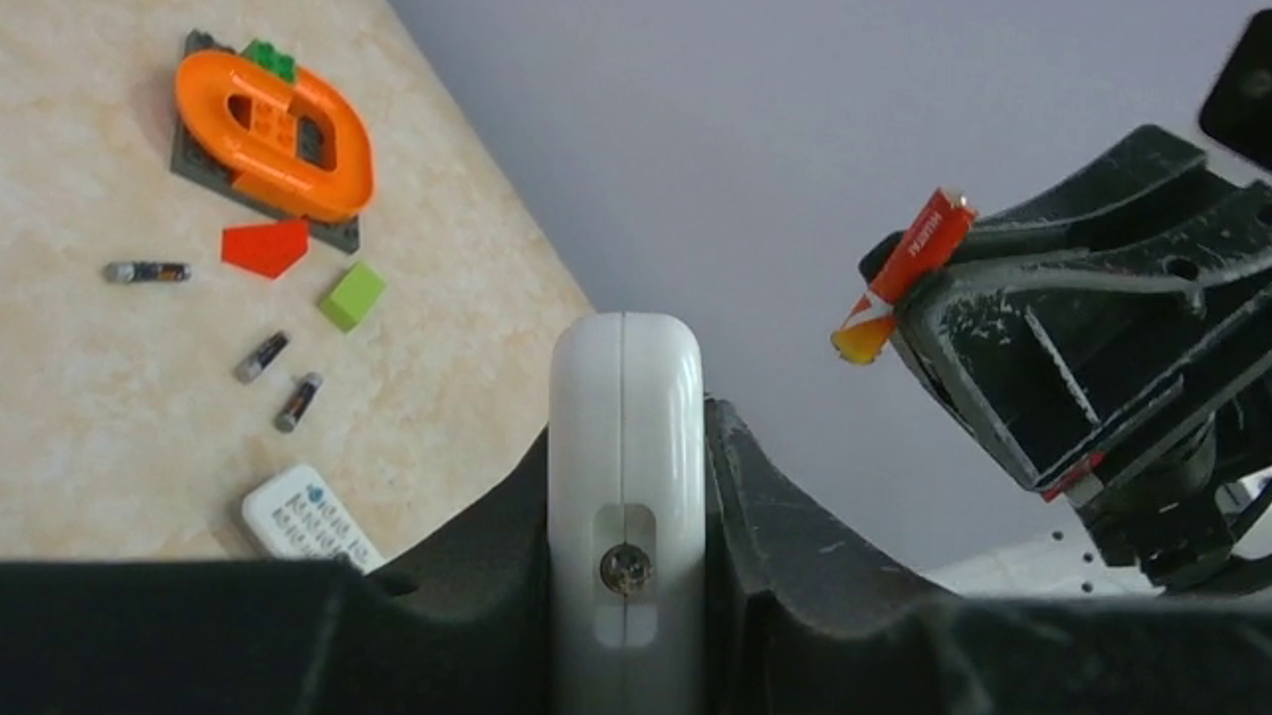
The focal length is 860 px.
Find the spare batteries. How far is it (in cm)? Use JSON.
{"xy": [262, 353], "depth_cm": 47.8}
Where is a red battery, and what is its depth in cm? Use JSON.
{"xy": [908, 272], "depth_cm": 18.7}
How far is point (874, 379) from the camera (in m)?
0.837
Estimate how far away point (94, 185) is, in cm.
45.2
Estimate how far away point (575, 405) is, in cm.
9.1
